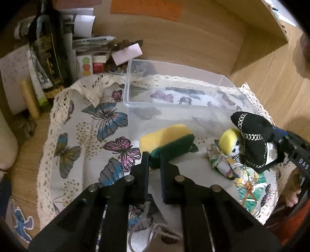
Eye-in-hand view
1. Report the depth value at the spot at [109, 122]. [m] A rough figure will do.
around 0.19 meters
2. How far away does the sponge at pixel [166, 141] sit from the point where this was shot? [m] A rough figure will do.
around 0.13 meters
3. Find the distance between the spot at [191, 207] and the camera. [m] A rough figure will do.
around 0.05 meters
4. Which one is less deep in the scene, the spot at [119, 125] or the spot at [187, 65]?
the spot at [119, 125]
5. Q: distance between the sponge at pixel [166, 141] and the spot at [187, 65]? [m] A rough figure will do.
around 0.29 meters
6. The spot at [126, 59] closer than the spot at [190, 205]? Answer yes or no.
no
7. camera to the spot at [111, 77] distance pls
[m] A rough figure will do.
around 0.22 meters
